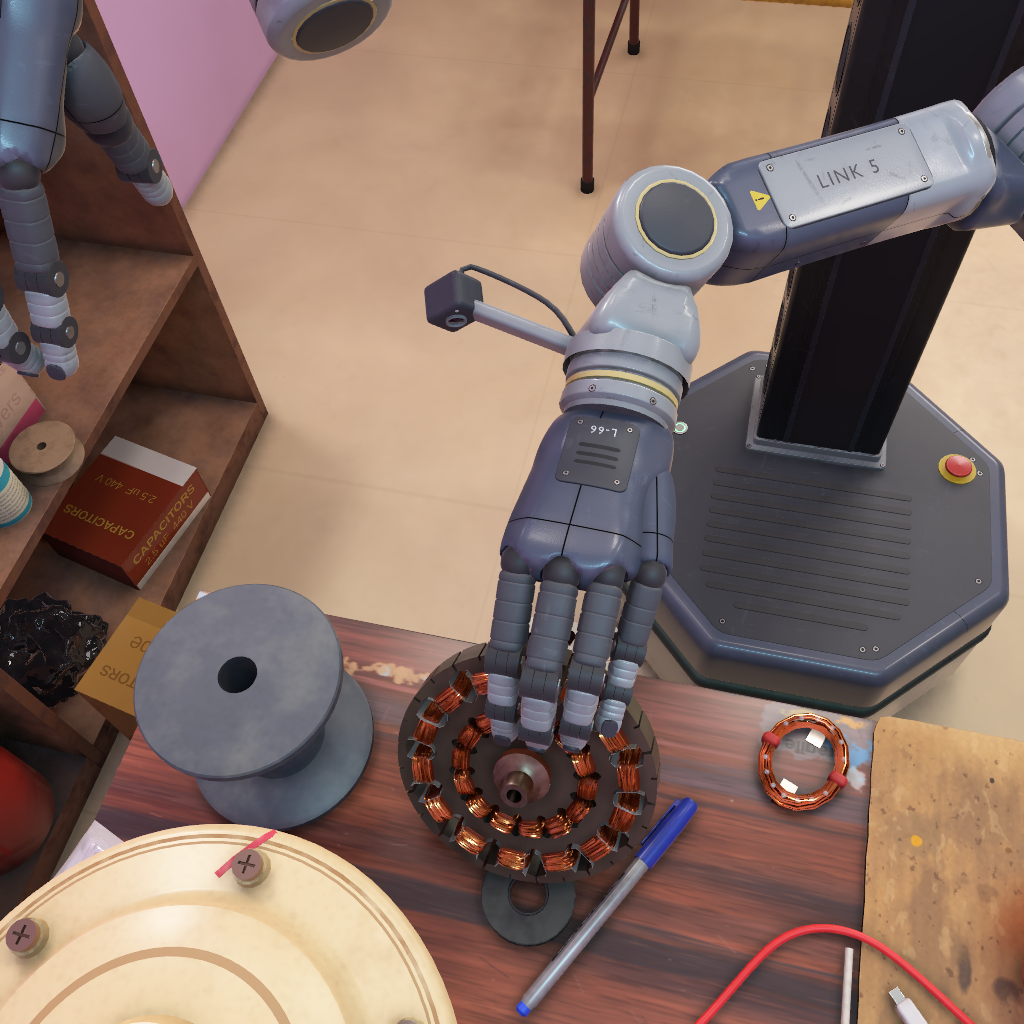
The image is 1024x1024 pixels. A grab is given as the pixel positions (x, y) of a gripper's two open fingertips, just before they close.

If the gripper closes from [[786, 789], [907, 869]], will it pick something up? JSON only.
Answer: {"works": false, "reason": "finger_hits_object"}

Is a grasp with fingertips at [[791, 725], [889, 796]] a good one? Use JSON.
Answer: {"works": false, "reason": "slips"}

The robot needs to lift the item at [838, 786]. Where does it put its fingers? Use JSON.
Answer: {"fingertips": [[745, 727], [861, 798]]}

